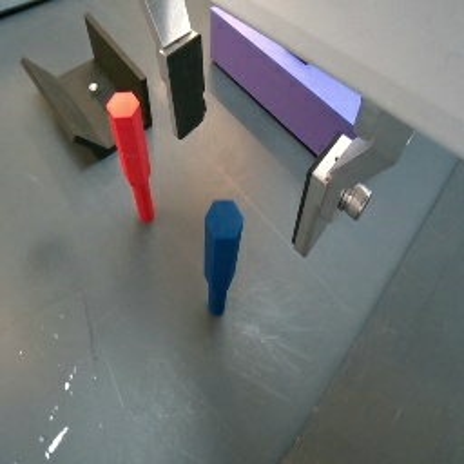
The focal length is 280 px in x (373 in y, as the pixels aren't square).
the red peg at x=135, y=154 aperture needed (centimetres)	2
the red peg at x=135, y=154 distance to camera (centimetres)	21
